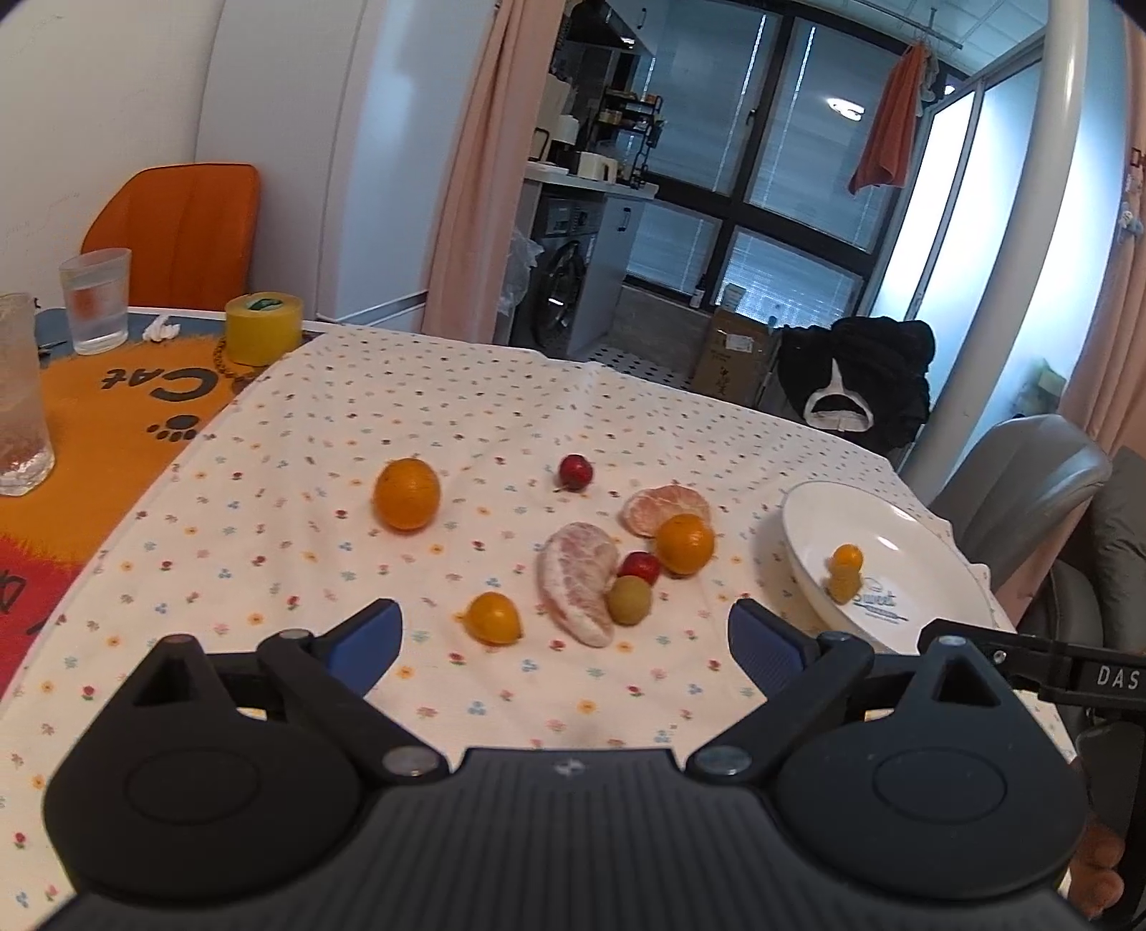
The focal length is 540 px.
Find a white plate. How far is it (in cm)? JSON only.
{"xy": [917, 580], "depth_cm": 37.5}
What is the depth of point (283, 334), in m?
0.433
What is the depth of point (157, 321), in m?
0.423
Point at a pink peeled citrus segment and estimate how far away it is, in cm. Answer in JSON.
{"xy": [579, 557], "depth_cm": 29.9}
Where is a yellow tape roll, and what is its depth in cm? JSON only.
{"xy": [264, 321], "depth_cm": 41.3}
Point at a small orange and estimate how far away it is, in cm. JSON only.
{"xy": [407, 489], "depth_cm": 28.9}
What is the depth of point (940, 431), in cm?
116.5
